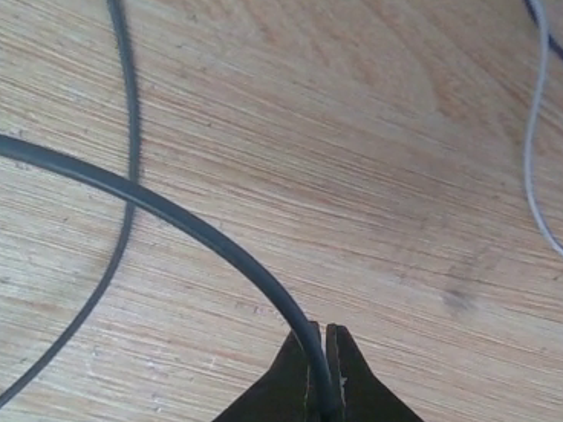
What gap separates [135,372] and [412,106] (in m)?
0.12

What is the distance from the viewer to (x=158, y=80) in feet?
0.56

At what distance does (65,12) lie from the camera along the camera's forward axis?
0.16 meters

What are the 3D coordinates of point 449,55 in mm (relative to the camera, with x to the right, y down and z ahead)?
(50, -46, 179)

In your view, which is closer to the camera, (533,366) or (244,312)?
(244,312)

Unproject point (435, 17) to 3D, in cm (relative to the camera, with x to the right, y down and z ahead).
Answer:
(4.4, -5.6, 17.5)

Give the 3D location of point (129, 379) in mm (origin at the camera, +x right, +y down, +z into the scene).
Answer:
(-49, 55, 196)

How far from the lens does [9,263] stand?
180mm

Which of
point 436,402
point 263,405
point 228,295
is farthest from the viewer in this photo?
point 436,402

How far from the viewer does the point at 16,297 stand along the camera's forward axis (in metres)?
0.18

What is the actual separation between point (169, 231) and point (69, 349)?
49mm

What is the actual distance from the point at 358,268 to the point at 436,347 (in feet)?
0.15

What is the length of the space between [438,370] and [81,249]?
129mm

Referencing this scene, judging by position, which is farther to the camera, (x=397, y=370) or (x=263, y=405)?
(x=397, y=370)

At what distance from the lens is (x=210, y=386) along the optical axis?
20.1cm

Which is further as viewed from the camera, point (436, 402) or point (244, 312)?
point (436, 402)

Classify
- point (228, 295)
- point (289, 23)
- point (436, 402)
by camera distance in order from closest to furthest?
point (289, 23)
point (228, 295)
point (436, 402)

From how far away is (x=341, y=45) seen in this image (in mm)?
174

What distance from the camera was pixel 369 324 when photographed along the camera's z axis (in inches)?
7.98

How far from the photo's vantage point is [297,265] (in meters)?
0.19

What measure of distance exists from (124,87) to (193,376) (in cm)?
9.4

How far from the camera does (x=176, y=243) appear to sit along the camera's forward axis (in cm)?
18.5

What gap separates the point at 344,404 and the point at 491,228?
12.7 cm
